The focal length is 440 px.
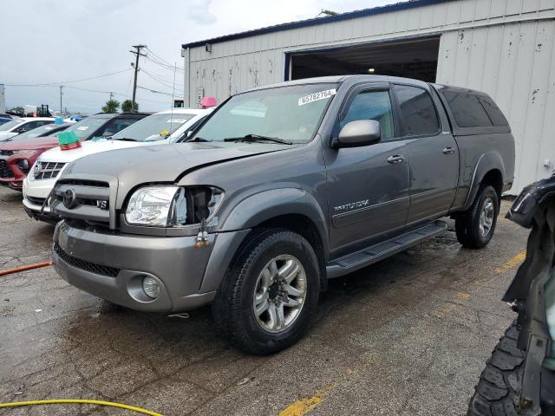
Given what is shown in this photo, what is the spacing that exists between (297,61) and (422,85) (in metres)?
11.4

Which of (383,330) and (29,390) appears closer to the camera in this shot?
(29,390)

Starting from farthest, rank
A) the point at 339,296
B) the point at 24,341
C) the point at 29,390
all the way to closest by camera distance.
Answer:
the point at 339,296, the point at 24,341, the point at 29,390

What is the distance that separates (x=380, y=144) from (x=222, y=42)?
41.7ft

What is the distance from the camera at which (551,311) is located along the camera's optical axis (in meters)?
1.42

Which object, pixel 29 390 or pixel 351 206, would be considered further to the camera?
pixel 351 206

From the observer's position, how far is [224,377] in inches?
102

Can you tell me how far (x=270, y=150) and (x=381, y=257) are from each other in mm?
1359

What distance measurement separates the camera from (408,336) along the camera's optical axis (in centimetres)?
311

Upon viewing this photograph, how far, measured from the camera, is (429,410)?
7.53 ft

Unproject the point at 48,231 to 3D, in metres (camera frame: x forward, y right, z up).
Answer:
(5.98, -3.14, -0.33)

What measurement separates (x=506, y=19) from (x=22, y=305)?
31.5 feet

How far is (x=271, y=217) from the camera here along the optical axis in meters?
2.72

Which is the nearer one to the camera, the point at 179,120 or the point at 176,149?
the point at 176,149

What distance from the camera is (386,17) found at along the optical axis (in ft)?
34.3

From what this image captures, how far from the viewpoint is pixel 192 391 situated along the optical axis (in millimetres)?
2439

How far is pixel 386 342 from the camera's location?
9.90 ft

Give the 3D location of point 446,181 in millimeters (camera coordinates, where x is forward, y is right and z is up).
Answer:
(4395, 1703, 267)

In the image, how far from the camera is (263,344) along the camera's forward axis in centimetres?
270

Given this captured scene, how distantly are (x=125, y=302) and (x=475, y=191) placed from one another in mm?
4038

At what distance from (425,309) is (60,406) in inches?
106

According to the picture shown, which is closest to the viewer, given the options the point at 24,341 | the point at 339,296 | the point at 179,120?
the point at 24,341

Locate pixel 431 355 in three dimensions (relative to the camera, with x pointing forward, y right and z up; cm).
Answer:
(285, 101, -97)
